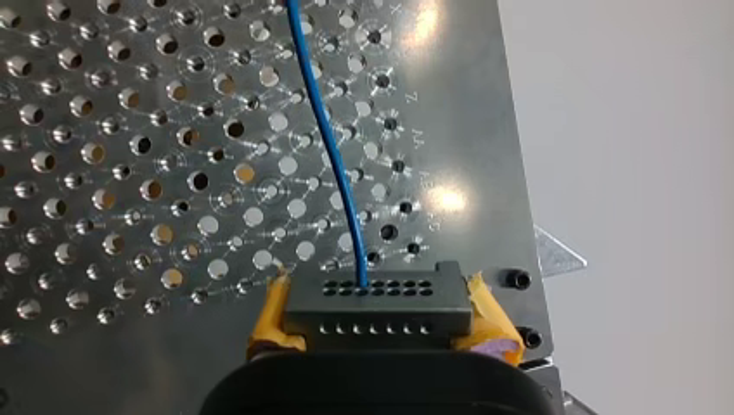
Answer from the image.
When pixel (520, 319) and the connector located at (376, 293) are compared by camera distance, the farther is pixel (520, 319).
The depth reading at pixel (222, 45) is 9.0in.
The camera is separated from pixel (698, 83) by 11.4in.
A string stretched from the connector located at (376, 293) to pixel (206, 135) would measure 5.5in.
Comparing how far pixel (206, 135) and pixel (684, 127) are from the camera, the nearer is pixel (206, 135).
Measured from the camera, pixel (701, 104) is 11.5in away.
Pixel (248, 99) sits 9.2in from the camera.
